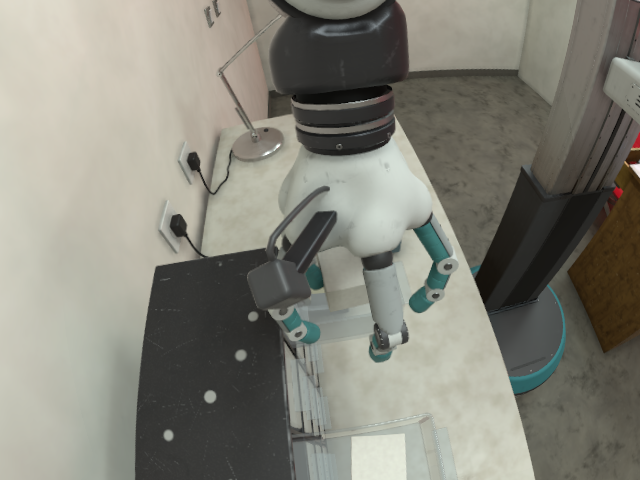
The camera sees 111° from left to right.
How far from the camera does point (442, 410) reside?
1.613ft

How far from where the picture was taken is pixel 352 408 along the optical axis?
51.8 cm

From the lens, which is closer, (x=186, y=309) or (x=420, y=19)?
(x=186, y=309)

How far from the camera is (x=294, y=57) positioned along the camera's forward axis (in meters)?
0.138

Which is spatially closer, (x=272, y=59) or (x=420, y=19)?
(x=272, y=59)

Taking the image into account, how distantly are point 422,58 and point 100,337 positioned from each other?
328.0 cm

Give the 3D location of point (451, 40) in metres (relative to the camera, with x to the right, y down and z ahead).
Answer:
(1.252, -1.899, 2.586)

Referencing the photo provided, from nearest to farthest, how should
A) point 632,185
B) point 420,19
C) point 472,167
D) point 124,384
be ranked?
point 124,384 → point 632,185 → point 472,167 → point 420,19

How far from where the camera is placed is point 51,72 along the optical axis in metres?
0.302

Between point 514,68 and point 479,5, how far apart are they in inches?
34.40

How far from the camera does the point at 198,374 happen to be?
0.943 feet

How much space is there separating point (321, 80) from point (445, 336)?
0.553 m

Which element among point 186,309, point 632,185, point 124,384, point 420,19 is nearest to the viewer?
point 186,309

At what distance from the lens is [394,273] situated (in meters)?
0.190

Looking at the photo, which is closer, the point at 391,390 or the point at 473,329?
the point at 391,390

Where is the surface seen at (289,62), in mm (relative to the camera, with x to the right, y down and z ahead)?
(-14, -84, 141)

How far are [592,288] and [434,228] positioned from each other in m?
1.683

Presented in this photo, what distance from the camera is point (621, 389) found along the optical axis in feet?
3.377

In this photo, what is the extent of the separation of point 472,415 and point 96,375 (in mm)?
587

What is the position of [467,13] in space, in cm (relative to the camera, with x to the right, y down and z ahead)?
(136.7, -209.9, 235.5)

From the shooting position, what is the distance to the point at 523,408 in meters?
1.125

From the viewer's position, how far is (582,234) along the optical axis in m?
0.815

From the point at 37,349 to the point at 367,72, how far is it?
0.400 metres
